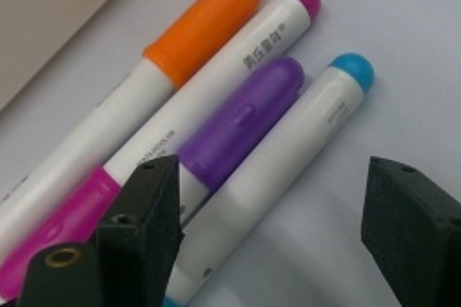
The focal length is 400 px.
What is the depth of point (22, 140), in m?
0.14
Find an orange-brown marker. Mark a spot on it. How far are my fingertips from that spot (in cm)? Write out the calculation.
Where the fingertips would meet: pixel (265, 179), depth ≈ 11.2 cm
Orange-brown marker: pixel (224, 6), depth ≈ 13.3 cm
Forward = object depth - fingertip depth = 13.3 - 11.2 = 2.1 cm
Right of the fingertips ≈ -1.2 cm
Down from the fingertips ≈ -5.7 cm
Distance = √(forward² + right² + down²) = √(2.1² + (-1.2)² + (-5.7)²) = 6.2 cm
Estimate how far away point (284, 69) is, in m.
0.12
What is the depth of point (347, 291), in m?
0.11
